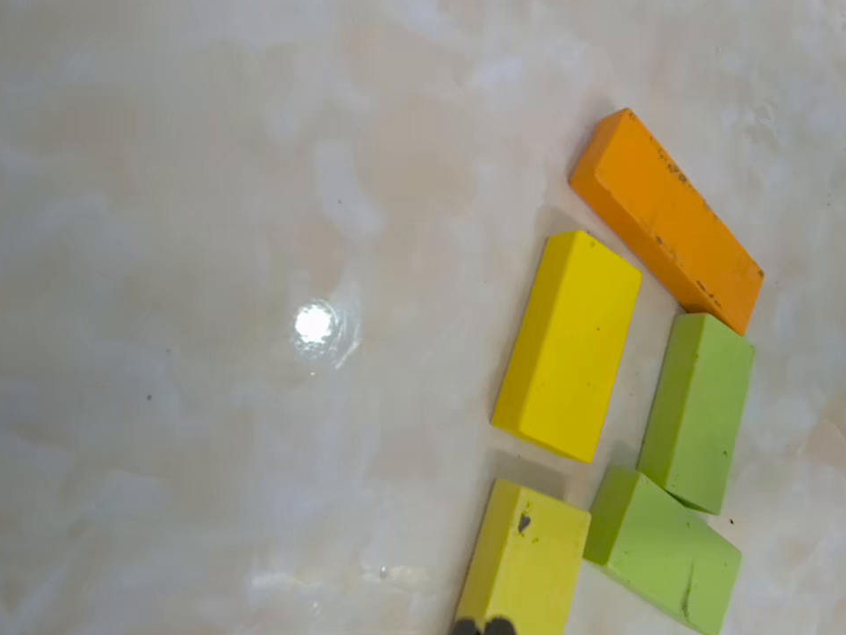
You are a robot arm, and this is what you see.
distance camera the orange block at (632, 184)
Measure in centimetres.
Somewhere near 19.2 cm.
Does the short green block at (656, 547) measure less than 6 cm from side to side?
Yes
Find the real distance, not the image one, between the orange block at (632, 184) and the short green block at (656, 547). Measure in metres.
roughly 0.108 m
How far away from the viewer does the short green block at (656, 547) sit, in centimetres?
The short green block at (656, 547) sits about 18.8 cm away.
